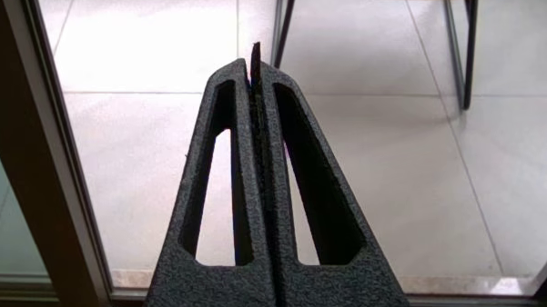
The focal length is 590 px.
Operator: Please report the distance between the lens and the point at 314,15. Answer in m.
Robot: 2.025 metres
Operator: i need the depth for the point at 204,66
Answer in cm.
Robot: 180.2 centimetres
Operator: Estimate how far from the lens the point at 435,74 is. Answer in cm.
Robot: 188.2 centimetres
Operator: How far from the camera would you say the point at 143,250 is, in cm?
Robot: 139.4 centimetres
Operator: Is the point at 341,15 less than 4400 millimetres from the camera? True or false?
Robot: true
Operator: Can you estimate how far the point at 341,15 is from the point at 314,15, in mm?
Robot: 96 millimetres
